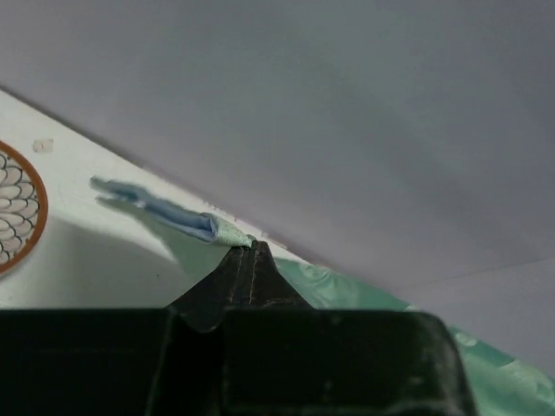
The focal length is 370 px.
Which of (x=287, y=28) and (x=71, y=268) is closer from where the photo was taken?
(x=287, y=28)

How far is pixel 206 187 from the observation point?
2.238 feet

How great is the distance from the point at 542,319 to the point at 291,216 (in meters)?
0.526

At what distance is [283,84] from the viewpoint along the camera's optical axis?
1.529 feet

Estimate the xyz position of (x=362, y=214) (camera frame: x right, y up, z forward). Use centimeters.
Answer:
(16.0, -1.3, 69.9)

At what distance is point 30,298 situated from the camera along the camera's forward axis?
0.459m

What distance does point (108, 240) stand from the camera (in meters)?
0.553

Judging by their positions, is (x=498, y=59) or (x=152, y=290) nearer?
(x=498, y=59)

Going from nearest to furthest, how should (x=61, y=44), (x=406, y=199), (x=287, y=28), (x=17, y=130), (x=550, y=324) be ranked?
(x=287, y=28), (x=61, y=44), (x=17, y=130), (x=406, y=199), (x=550, y=324)

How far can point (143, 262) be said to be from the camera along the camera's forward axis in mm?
579

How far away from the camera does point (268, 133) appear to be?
0.544 meters

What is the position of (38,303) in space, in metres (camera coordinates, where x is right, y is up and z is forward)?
(-0.313, -0.125, 0.462)

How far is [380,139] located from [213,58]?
256 mm

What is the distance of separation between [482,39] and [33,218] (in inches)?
22.89

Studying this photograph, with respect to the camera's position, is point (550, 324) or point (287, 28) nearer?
point (287, 28)

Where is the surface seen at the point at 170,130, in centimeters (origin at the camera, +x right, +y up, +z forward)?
(-16.6, 12.1, 56.2)

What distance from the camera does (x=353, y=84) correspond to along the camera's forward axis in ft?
1.487

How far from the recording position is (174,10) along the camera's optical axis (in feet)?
1.303

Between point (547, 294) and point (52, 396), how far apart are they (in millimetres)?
907

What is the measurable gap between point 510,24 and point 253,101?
29.8 cm

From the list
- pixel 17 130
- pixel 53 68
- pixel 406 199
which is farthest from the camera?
pixel 406 199

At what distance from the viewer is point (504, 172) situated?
55.6 centimetres

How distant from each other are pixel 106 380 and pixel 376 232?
749mm
